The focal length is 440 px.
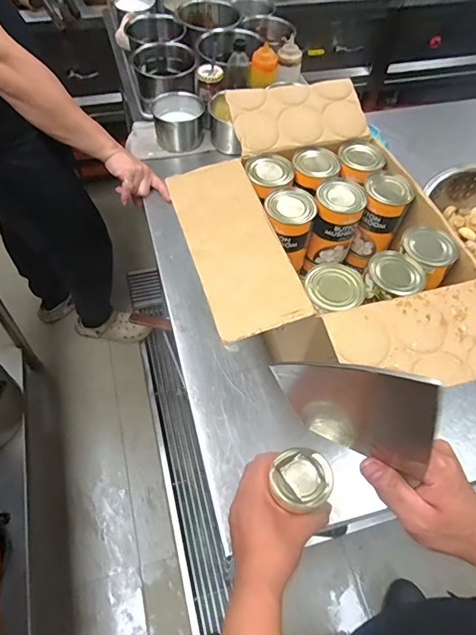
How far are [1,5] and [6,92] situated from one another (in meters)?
0.348

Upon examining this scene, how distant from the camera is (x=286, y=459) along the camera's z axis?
1.762 feet

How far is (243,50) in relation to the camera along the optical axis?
99.2 centimetres

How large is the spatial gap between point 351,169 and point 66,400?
130.6 cm

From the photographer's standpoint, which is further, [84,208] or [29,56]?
[84,208]

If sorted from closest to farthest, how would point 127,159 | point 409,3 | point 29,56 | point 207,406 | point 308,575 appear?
point 207,406 < point 29,56 < point 127,159 < point 308,575 < point 409,3

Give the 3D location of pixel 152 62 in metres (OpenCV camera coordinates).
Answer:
(-0.207, -0.617, 1.072)

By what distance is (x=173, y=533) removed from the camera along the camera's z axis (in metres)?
1.327

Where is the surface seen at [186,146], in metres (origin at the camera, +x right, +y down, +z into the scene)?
(-0.118, -0.395, 1.021)

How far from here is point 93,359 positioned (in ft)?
5.380

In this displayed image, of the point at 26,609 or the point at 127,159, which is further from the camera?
the point at 26,609

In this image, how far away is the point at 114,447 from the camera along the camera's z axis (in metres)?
1.447

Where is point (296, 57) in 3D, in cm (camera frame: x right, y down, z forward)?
(13.3, -58.7, 100.2)

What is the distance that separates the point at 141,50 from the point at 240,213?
715mm

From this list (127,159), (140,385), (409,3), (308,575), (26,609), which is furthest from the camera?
(409,3)

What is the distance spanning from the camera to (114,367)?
63.77 inches

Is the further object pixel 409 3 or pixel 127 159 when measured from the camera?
pixel 409 3

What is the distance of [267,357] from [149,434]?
887mm

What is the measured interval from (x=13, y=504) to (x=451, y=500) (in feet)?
3.941

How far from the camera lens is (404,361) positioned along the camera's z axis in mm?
494

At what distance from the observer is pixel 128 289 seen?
6.012ft

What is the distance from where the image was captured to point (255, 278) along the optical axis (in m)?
0.539

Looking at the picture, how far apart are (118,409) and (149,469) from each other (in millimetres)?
248
